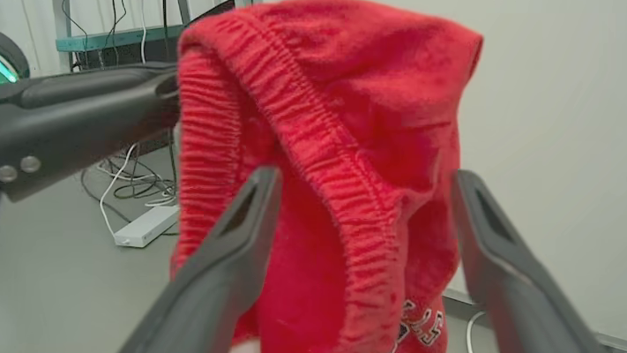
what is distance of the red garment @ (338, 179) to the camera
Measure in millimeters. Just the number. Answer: 117
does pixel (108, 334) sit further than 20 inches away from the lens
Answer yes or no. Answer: Yes.
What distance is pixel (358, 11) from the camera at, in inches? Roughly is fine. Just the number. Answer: 4
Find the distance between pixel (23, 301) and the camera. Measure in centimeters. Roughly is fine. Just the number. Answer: 108
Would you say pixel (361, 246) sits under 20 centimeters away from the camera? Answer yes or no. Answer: Yes.
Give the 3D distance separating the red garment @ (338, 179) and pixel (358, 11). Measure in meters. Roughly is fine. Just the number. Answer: 0.05
